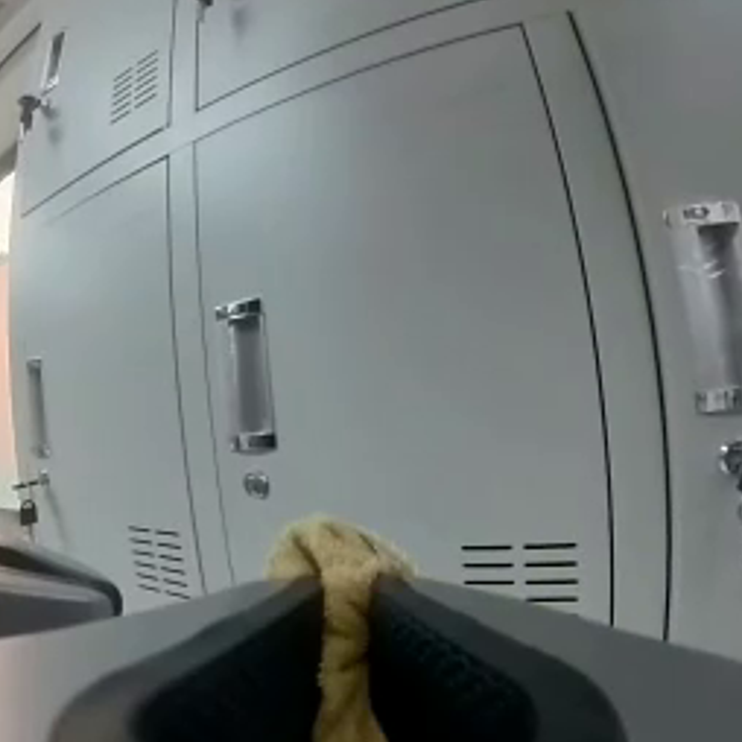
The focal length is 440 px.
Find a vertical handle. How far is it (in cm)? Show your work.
Pixel: (249, 375)
Edge pixels: (238, 303), (255, 451)
Apparent span = sqrt((255 - 238)**2 + (451 - 303)**2) = 149 px
Real span ~ 10.7 cm
Distance = focal length * real span / apparent span = 440 * 10.7 / 149 = 31.6 cm
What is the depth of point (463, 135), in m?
0.25
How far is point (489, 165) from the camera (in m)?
0.24
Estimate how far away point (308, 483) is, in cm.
29.0
